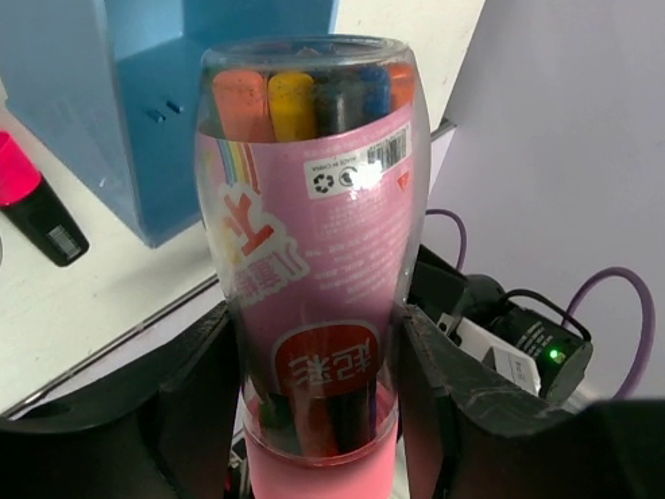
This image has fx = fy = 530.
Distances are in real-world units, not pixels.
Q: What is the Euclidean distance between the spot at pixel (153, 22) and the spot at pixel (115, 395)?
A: Approximately 15.4 centimeters
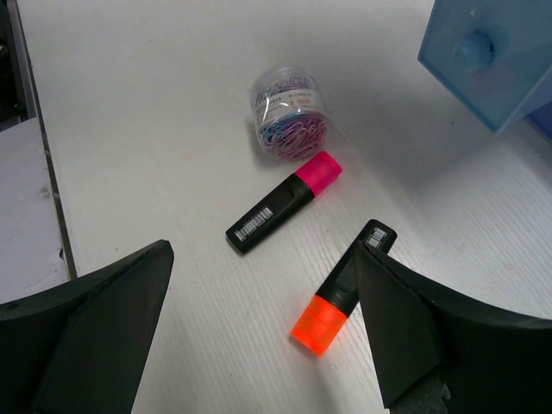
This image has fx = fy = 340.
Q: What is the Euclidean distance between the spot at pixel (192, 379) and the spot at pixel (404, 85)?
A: Approximately 30.5 centimeters
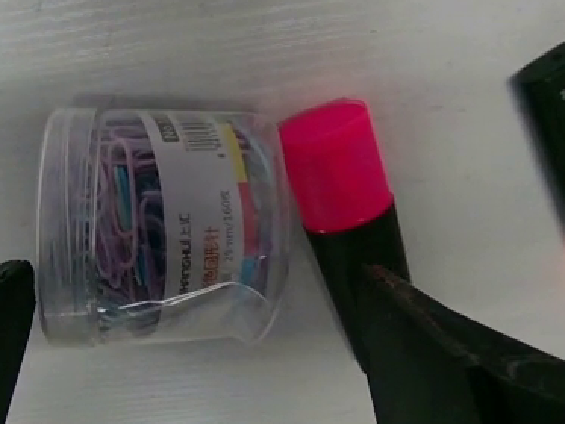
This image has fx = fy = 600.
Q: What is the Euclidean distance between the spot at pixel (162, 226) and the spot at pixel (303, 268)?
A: Approximately 8.7 centimeters
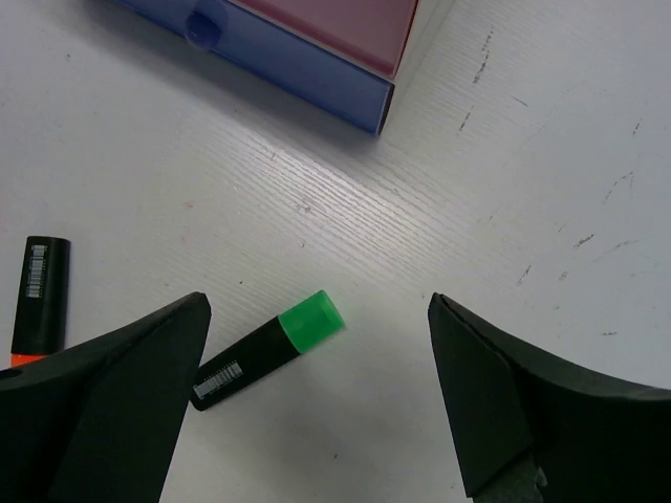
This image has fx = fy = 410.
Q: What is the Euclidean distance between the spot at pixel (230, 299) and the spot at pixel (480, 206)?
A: Approximately 16.9 centimeters
